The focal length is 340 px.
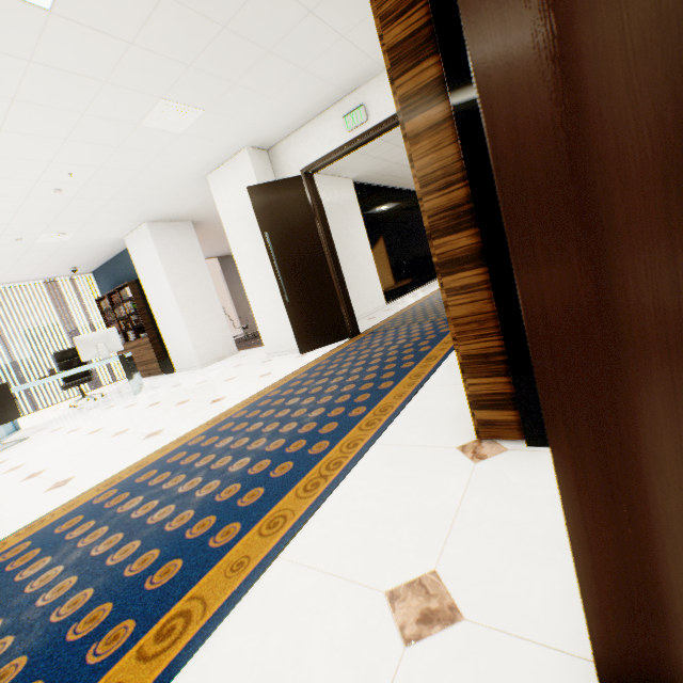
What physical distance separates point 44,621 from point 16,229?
6.13 metres

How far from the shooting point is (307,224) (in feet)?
16.2

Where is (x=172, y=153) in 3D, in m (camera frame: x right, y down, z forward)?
(-2.14, -2.38, 4.31)

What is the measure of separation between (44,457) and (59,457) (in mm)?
364

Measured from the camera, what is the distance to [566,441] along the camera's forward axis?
544 mm

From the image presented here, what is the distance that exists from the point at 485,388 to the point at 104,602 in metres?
1.67

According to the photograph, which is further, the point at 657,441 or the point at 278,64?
the point at 278,64

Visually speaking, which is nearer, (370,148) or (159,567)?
(159,567)

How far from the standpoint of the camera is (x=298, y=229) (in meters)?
4.90

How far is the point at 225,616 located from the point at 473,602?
728 millimetres

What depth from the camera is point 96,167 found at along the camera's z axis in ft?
13.5

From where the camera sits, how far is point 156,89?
10.2 ft

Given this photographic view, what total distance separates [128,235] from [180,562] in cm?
740

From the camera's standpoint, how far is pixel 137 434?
3.41m

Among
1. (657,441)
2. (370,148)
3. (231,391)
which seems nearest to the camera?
(657,441)

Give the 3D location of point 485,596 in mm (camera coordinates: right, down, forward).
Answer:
(367, 651, 874)

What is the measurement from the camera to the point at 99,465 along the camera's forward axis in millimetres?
2809

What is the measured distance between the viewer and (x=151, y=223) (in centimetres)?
658

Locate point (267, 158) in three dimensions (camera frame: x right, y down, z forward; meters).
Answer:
(-1.09, -2.70, 5.04)

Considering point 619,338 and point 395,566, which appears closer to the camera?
point 619,338

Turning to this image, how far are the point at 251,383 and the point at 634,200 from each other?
409cm

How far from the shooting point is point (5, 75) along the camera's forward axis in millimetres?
2516

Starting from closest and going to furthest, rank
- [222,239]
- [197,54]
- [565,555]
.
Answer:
[565,555] → [197,54] → [222,239]
